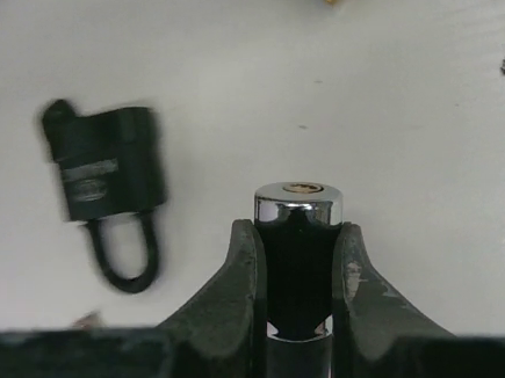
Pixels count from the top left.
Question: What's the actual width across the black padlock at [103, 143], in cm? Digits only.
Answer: 5.0

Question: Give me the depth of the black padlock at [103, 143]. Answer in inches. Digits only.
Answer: 9.2

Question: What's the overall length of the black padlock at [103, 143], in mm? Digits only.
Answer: 87

